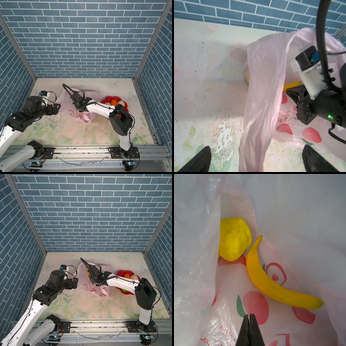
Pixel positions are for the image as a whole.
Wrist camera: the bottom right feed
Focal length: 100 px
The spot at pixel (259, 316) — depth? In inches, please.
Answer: 7.3
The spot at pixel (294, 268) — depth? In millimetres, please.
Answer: 232
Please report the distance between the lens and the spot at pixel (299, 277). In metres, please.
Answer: 0.230
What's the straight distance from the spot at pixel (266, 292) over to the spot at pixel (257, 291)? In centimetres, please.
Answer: 2.2
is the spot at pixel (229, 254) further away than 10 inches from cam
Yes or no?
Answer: No
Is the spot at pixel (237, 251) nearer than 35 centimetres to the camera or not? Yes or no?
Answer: Yes
